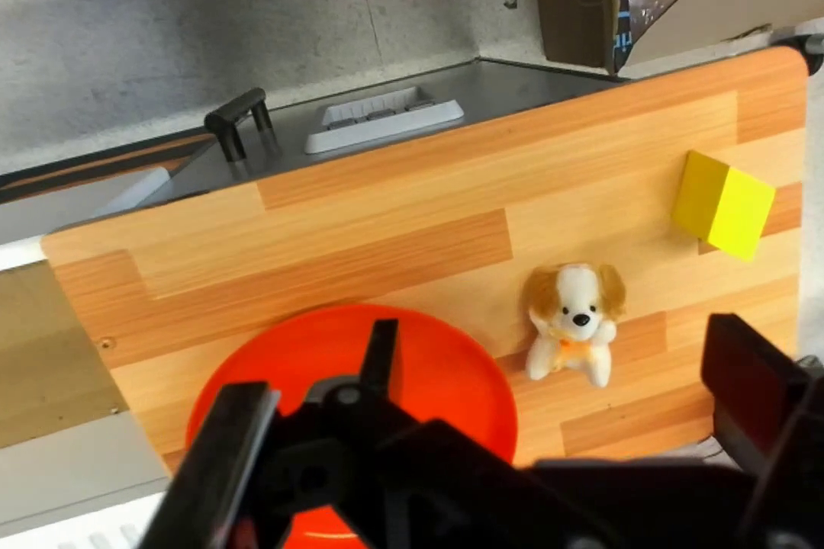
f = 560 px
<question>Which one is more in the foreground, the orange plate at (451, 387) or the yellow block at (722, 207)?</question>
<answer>The yellow block</answer>
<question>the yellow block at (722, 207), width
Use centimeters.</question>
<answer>4.6 centimeters</answer>
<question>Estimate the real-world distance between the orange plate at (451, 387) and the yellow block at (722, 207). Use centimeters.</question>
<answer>17.4 centimeters</answer>
